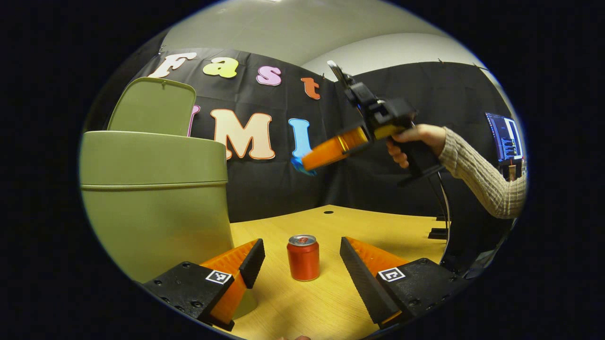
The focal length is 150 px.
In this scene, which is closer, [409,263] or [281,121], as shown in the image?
[409,263]

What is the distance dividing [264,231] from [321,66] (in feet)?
7.378

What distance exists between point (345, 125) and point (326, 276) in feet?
3.458

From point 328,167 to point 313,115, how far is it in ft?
1.426

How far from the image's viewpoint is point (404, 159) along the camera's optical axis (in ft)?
0.724

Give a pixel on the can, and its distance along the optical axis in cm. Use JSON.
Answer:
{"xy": [303, 258], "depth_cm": 22.5}

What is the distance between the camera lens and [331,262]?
1.009 ft

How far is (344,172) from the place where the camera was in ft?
3.460

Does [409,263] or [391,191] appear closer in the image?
[409,263]

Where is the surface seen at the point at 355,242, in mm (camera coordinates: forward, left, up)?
(124, -51, -75)

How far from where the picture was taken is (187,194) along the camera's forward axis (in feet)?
0.338

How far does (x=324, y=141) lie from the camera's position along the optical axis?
3.416 feet

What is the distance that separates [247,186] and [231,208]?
0.147 m

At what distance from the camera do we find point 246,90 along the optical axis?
71.2 cm

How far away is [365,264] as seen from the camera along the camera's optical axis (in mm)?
82

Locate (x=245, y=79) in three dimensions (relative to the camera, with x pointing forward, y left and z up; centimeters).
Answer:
(70.9, 34.4, 64.5)

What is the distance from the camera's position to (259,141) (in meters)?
0.747

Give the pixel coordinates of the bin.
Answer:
[156,198]

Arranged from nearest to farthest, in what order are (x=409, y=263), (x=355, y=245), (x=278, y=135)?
(x=409, y=263)
(x=355, y=245)
(x=278, y=135)

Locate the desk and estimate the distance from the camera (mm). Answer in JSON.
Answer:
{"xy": [378, 222], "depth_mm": 566}
